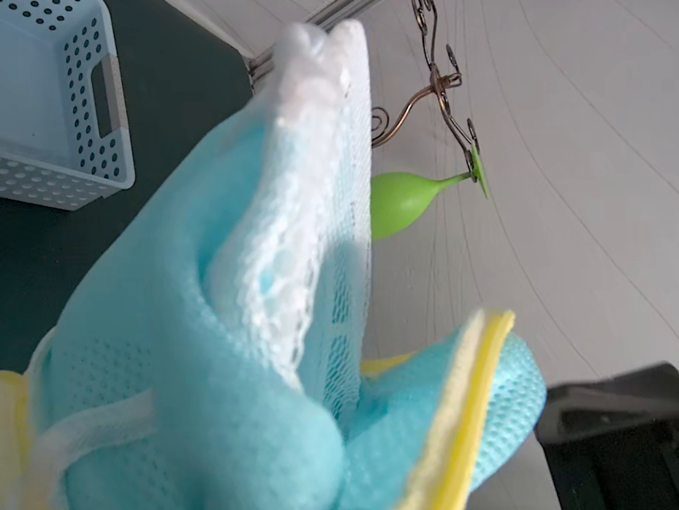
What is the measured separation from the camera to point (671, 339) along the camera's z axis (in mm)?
706

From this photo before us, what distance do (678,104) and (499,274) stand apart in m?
0.281

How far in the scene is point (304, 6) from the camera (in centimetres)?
90.5

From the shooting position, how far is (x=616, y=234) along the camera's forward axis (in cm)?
74.1

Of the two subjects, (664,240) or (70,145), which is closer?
(70,145)

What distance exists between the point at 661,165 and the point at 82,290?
78.7cm

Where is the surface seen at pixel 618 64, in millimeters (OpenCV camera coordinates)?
(357, -232, 759)

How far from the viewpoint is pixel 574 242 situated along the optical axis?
29.86 inches

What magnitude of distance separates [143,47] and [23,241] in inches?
14.56

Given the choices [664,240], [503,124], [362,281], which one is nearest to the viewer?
[362,281]

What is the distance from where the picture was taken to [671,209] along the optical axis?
2.363 ft

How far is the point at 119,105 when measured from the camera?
473 mm

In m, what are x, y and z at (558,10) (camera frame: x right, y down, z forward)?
(0.295, -0.318, 0.794)

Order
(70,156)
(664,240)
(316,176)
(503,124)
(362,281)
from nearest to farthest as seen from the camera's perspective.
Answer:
(316,176) < (362,281) < (70,156) < (664,240) < (503,124)

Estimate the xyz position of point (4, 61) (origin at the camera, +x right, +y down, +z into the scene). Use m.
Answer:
(-0.336, -0.183, 0.452)

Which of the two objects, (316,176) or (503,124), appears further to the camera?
(503,124)

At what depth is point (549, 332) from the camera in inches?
29.89

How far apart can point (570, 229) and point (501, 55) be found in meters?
0.264

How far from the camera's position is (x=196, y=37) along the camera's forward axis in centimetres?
80.8

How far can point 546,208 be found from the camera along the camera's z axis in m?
0.775

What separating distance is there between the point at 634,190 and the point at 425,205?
0.273 m

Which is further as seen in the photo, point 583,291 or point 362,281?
point 583,291

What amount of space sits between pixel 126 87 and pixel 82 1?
0.435 ft
